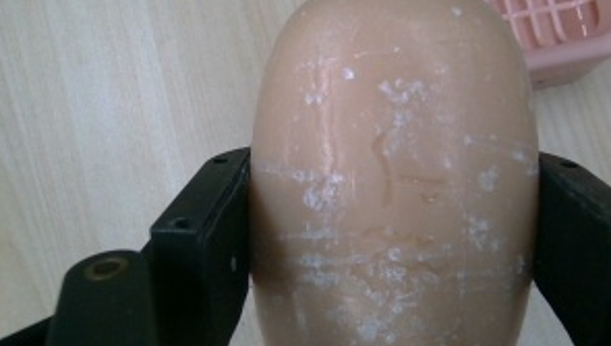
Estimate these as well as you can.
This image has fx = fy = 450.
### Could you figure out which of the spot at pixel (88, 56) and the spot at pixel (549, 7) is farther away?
spot at pixel (88, 56)

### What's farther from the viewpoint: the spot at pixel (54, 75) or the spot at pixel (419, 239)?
spot at pixel (54, 75)

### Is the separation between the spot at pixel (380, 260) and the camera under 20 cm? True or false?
True.

